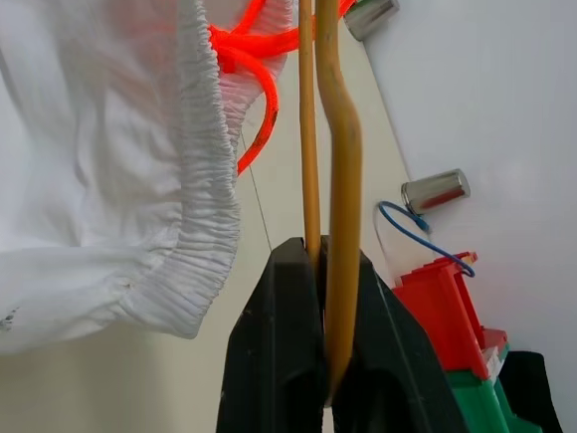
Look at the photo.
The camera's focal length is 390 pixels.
Question: What's nearer the camera in this picture, the spot at (370, 323) or the spot at (180, 277)? Answer in JSON.
Answer: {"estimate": "spot at (370, 323)"}

Question: Which of the spot at (24, 109) and the spot at (182, 423) is at the greater distance from the camera? Answer in JSON.
Answer: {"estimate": "spot at (182, 423)"}

Question: distance from camera to the spot at (201, 176)? I need it in m. Answer in JSON.
Answer: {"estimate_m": 0.100}

Question: Check whether the distance from the camera to the spot at (477, 375) exceeds 0.8m. Answer in JSON.
Answer: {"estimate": false}

Question: Work out how far the spot at (361, 298) is from the camera's viewpoint. I need it in m. Answer in JSON.
Answer: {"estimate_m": 0.069}

Question: Let me check the distance from the spot at (182, 423) to the spot at (361, 298). I need it in m. Answer in JSON.
Answer: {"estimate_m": 0.185}

